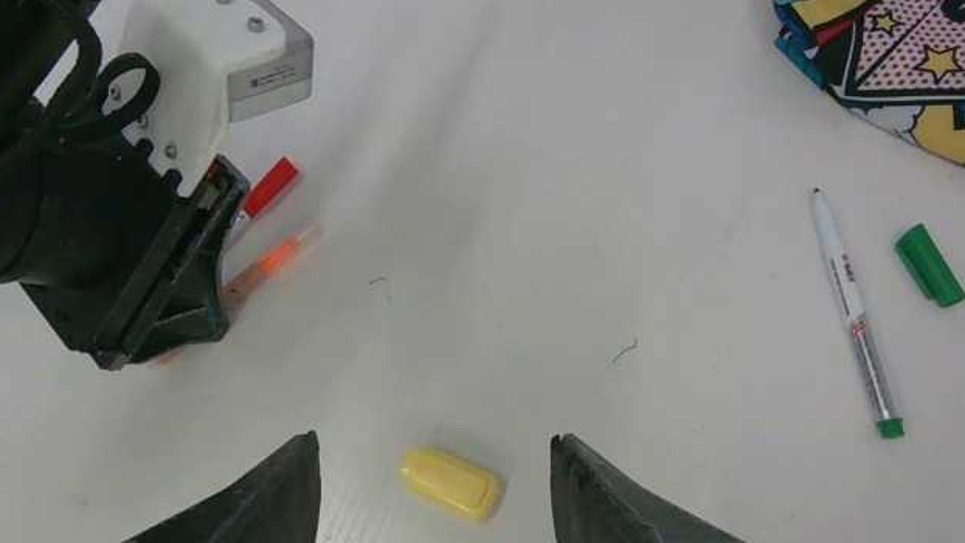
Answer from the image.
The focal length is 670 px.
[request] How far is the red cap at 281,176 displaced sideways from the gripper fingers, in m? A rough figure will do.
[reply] Left by 0.09 m
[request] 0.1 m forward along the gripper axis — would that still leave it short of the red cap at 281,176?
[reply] Yes
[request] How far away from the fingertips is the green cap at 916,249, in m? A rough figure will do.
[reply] Approx. 0.30 m
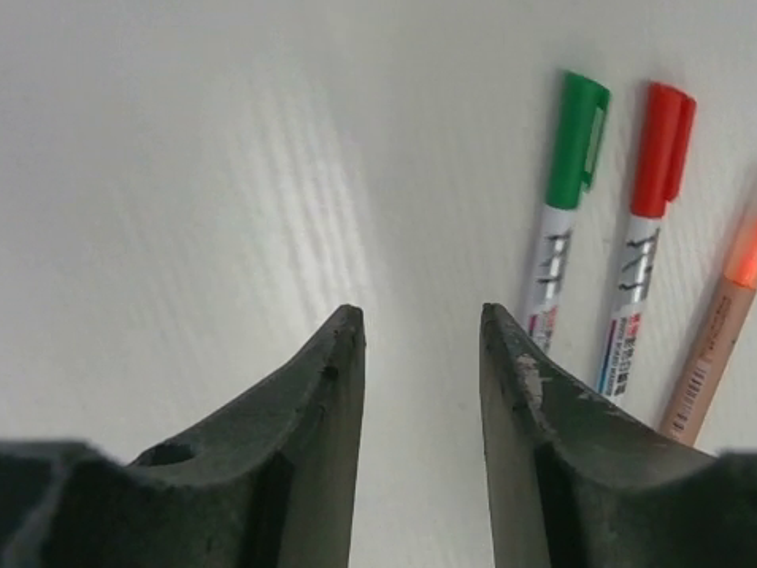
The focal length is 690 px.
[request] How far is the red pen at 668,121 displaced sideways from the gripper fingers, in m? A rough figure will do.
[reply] Right by 0.07 m
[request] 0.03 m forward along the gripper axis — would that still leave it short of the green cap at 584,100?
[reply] Yes
